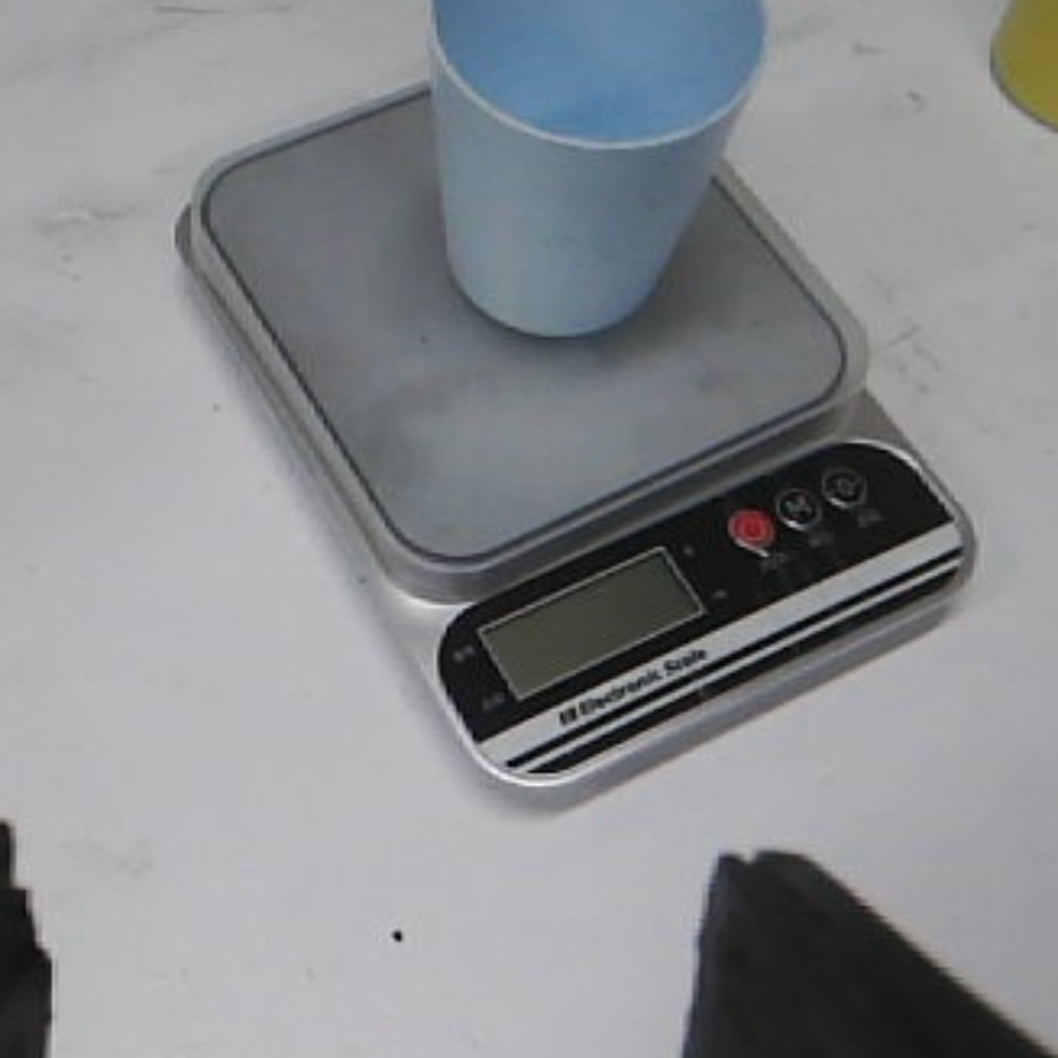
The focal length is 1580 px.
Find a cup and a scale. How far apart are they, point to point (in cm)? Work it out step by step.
Cup: at (600, 27), depth ≈ 38.7 cm
Scale: at (635, 529), depth ≈ 40.5 cm
Difference across the image ≈ 12.2 cm
Depth difference = 40.5 - 38.7 = 1.8 cm
Distance = sqrt(difference across the image^2 + depth difference^2) = sqrt(12.2^2 + 1.8^2) = 12.3 cm
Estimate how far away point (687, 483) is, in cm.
40.3
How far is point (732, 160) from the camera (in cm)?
49.5
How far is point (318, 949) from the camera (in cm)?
37.2
